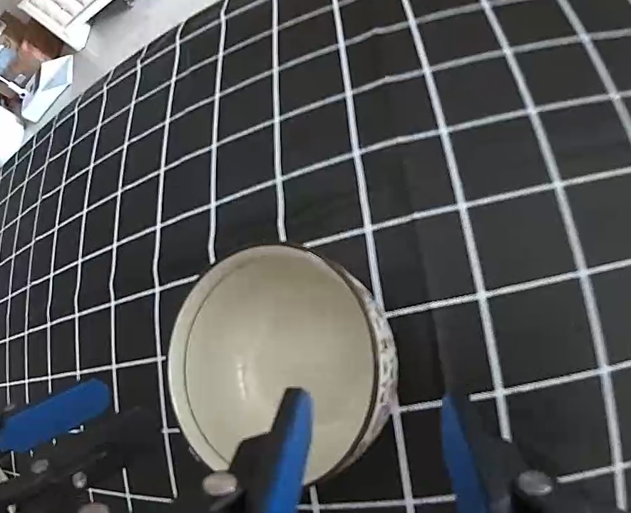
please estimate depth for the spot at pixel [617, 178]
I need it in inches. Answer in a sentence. In camera coordinates, the spot at pixel [617, 178] has a depth of 7.0in.
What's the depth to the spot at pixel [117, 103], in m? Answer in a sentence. The spot at pixel [117, 103] sits 0.381m from the camera.
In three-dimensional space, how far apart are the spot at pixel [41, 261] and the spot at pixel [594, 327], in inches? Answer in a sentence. The estimated distance from the spot at pixel [594, 327] to the spot at pixel [41, 261] is 17.7in.
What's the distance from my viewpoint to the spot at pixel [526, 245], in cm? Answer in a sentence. In camera coordinates, the spot at pixel [526, 245] has a depth of 19.1cm.
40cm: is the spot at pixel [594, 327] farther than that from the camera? No
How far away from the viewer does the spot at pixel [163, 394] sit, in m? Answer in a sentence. The spot at pixel [163, 394] is at a depth of 0.261m.
